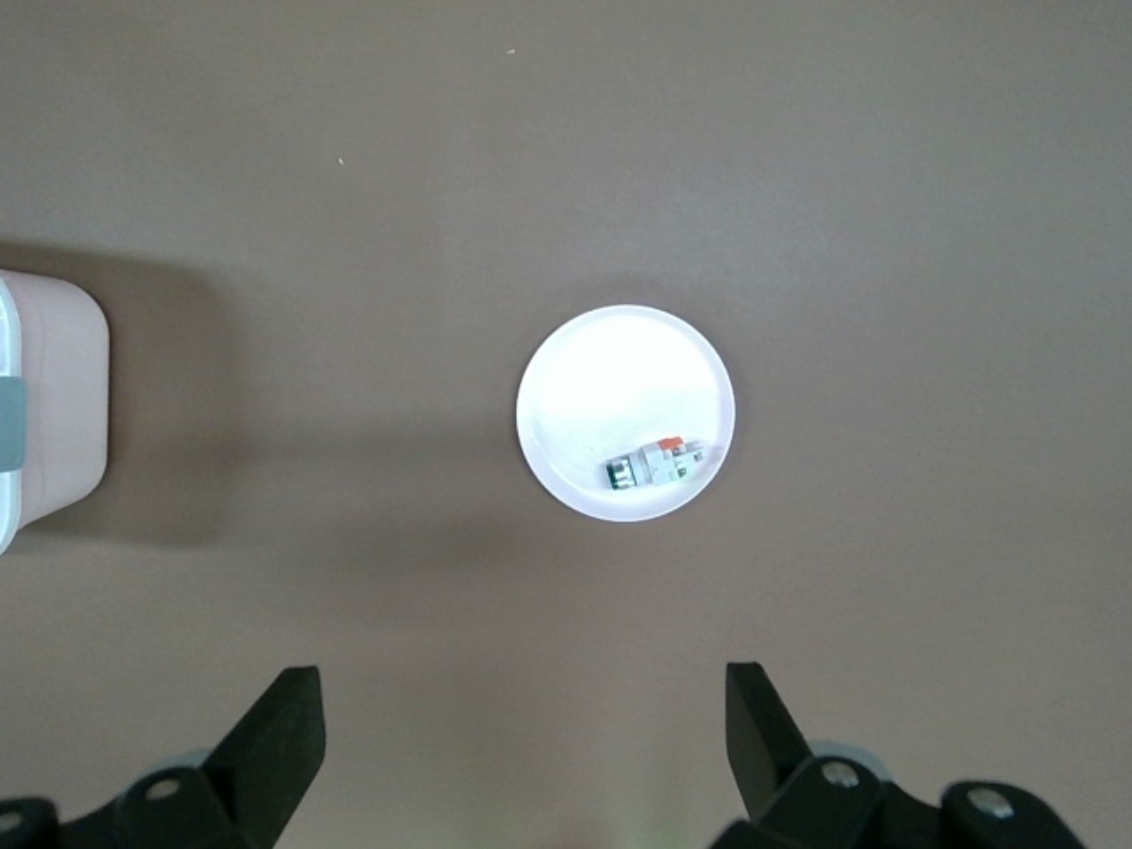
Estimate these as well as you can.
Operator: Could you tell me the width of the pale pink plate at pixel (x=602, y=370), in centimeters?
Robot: 18.7 cm.
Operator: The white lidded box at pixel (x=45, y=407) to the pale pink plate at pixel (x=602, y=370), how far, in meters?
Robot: 0.425 m.
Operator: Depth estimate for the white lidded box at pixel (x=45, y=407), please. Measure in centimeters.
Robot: 50.1 cm.
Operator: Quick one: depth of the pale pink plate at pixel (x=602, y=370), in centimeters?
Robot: 58.5 cm.
